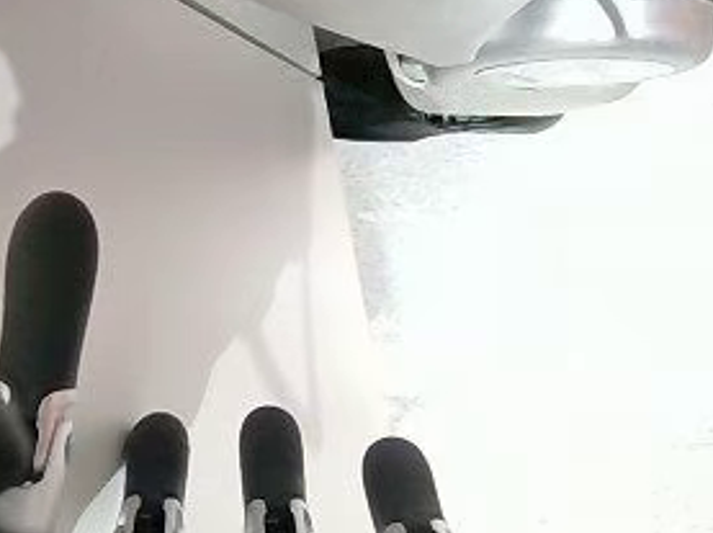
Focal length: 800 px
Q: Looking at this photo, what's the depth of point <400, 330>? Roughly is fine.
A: 25 in
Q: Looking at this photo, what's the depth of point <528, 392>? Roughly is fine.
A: 25 in
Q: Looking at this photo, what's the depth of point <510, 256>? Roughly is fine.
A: 25 in
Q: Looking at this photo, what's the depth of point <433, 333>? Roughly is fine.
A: 25 in
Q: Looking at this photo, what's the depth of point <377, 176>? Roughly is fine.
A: 25 in
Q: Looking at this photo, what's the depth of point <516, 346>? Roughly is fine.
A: 25 in
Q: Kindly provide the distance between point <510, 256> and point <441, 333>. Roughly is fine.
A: 3 in
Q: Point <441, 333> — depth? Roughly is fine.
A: 25 in
